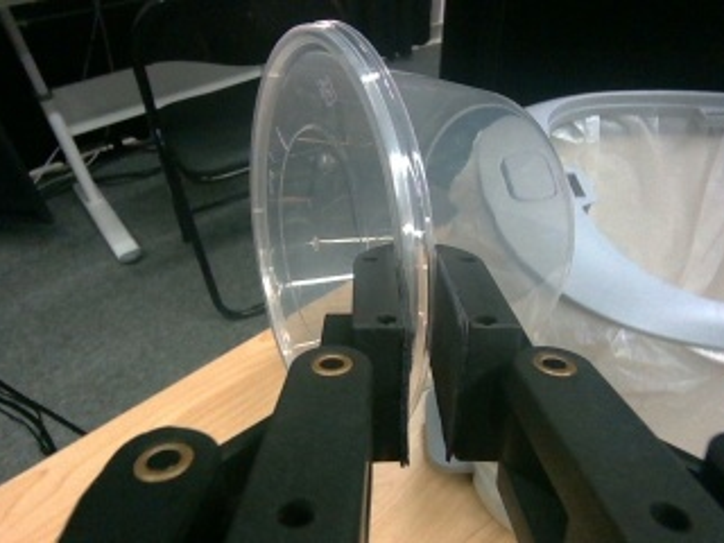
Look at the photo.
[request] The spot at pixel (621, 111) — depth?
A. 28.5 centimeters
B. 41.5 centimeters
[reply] A
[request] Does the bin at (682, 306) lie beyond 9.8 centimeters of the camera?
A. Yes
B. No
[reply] A
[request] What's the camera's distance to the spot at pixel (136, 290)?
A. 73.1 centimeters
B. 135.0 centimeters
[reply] B
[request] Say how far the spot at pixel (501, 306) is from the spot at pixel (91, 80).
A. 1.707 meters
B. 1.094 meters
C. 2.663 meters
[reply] A
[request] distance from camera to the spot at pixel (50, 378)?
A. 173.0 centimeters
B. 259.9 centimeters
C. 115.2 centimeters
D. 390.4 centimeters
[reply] C
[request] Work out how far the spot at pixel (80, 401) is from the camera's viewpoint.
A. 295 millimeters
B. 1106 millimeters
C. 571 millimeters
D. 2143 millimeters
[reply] B
